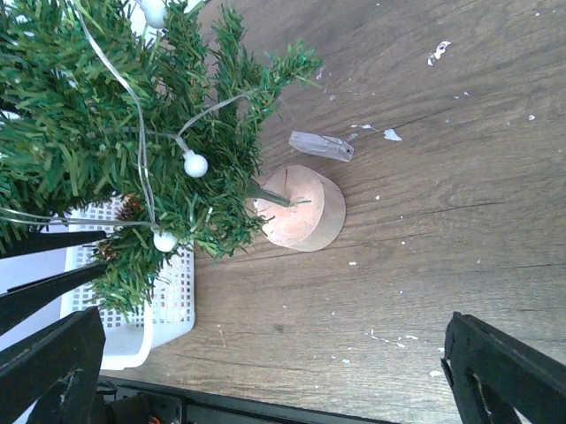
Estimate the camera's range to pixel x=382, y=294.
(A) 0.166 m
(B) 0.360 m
(B) 0.360 m

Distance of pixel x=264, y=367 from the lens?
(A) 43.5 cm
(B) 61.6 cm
(A) 43.5 cm

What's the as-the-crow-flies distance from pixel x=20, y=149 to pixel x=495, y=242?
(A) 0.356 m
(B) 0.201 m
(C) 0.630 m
(A) 0.356 m

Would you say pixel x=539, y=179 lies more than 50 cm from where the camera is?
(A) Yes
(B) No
(B) No

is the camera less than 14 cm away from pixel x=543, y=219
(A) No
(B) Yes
(A) No

